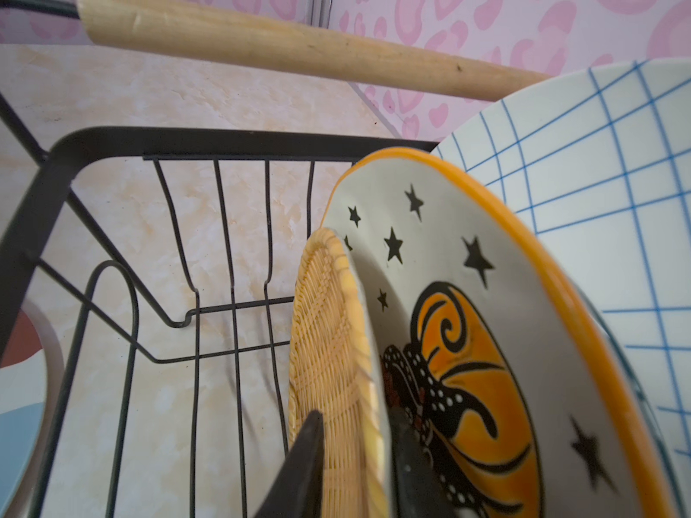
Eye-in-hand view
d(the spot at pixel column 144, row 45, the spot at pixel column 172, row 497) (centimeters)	23.3
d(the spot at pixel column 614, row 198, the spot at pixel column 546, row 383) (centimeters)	9.0
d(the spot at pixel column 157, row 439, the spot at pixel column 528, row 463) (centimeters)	22.8
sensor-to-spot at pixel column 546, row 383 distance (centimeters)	6.3
